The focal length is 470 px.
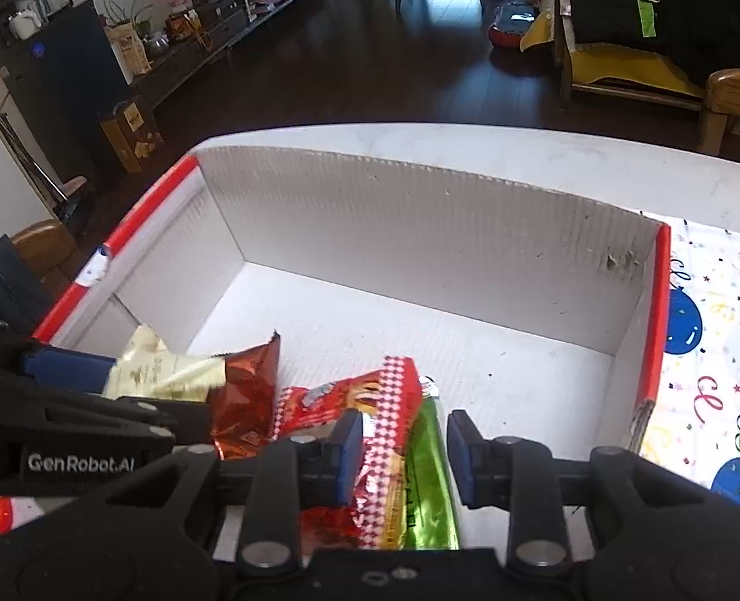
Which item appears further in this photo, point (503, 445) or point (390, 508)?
point (390, 508)

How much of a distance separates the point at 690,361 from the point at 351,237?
0.224 m

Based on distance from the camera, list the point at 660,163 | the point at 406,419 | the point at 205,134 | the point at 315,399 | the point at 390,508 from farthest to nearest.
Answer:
the point at 205,134 → the point at 660,163 → the point at 315,399 → the point at 406,419 → the point at 390,508

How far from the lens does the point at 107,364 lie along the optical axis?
205 millimetres

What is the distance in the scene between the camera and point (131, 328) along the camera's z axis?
26.6 cm

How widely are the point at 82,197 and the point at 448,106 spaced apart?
69.17 inches

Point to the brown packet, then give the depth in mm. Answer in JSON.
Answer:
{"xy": [247, 393], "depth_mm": 237}

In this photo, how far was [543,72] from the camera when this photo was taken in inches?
75.40

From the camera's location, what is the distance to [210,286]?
1.073 ft

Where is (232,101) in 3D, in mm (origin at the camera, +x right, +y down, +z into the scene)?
(-760, -1078, 2295)

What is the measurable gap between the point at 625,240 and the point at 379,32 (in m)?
2.906

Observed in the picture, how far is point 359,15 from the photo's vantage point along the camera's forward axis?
2.899 meters

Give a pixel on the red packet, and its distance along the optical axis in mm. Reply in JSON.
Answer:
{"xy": [378, 424], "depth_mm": 195}

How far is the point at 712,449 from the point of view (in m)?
0.199

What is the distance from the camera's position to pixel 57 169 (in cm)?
193.3

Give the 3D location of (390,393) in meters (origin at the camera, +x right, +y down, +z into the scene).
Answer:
(0.009, 0.041, 0.204)

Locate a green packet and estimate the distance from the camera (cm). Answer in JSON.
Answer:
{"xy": [428, 474], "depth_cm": 20.8}

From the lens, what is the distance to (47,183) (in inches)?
70.30

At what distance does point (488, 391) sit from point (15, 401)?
8.96 inches

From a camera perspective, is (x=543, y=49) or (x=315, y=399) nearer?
(x=315, y=399)
